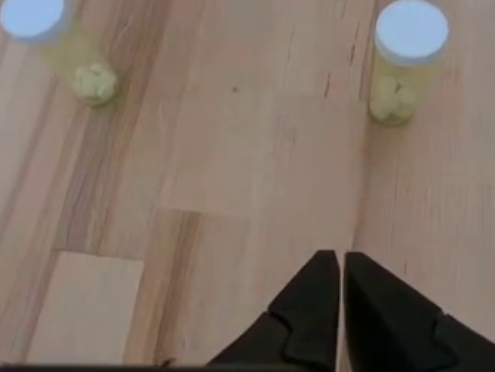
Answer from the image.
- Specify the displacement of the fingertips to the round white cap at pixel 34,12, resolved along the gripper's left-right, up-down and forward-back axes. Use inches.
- Move 4.6 in to the left, 2.3 in up and 4.2 in forward.
